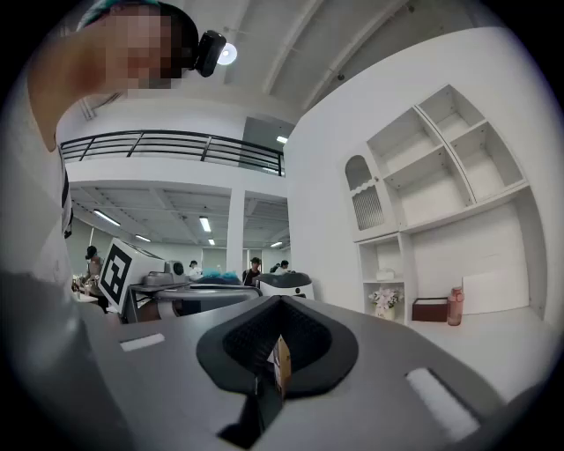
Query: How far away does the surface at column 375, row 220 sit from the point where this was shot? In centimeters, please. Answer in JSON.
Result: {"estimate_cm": 68.6}
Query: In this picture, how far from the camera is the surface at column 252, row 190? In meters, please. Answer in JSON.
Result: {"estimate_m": 2.098}
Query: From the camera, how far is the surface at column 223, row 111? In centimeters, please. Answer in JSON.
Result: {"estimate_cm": 272.0}
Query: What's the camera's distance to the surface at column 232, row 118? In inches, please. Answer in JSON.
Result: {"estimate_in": 111.0}
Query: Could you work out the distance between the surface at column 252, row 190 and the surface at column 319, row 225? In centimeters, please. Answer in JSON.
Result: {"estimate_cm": 122.8}
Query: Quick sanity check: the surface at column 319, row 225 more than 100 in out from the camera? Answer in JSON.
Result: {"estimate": false}
